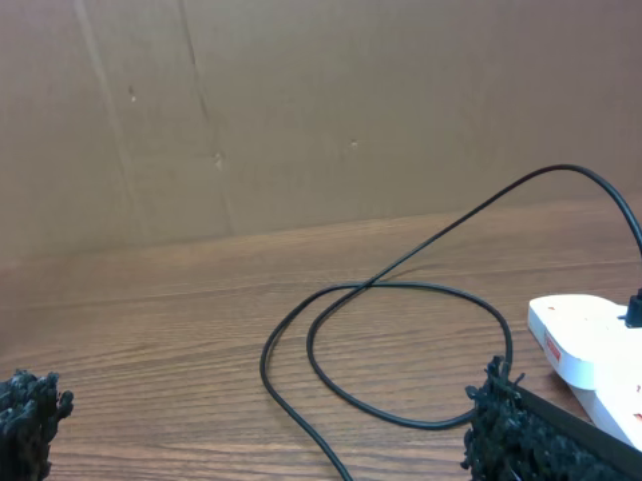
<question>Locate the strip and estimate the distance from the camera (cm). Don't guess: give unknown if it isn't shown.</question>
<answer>(609, 350), 26.2 cm</answer>
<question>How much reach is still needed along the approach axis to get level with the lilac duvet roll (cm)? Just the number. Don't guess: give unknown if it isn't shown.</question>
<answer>unknown</answer>
